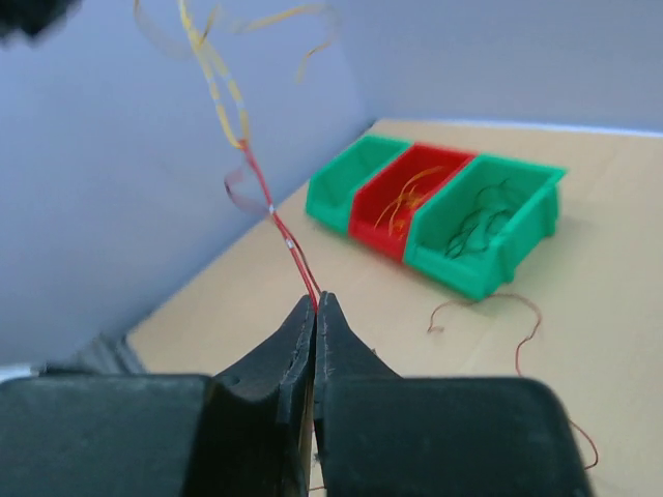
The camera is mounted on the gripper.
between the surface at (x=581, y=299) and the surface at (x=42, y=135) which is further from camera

The surface at (x=42, y=135), I'd say.

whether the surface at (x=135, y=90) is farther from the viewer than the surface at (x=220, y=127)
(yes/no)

no

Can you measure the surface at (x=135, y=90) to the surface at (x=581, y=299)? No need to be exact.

Approximately 27 in.

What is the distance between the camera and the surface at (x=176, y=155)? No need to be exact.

29 in or so.

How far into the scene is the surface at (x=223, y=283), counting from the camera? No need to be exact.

The camera is 27 in from the surface at (x=223, y=283).

